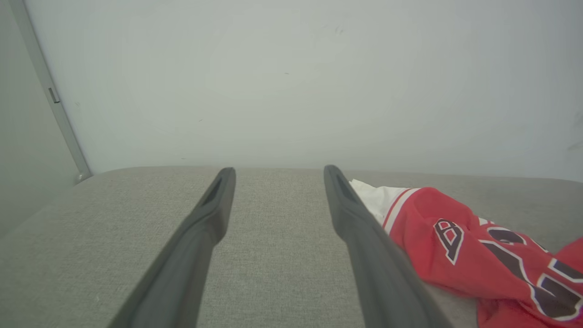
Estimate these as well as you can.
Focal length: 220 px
The spot at [58, 170] is at a depth of 0.525 m.
The spot at [422, 24] is at a depth of 0.461 m.
The spot at [206, 12] is at a depth of 0.449 m.
The spot at [354, 245] is at a depth of 0.073 m.
The spot at [344, 123] is at a depth of 0.557 m.
The spot at [131, 29] is at a depth of 0.459 m.
